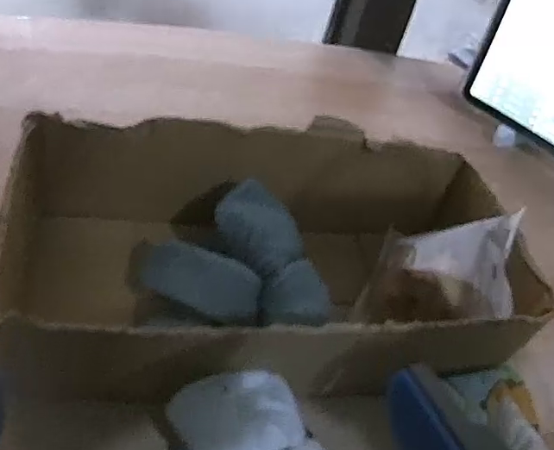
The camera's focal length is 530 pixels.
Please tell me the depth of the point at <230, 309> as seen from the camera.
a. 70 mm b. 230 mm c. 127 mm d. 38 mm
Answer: b
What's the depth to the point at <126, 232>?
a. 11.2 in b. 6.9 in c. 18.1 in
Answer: a
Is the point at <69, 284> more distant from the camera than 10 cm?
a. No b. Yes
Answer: b
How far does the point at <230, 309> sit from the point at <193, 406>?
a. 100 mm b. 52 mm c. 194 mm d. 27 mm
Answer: b
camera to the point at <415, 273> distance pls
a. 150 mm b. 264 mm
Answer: b
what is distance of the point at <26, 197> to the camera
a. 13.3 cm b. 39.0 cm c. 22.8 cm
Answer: c
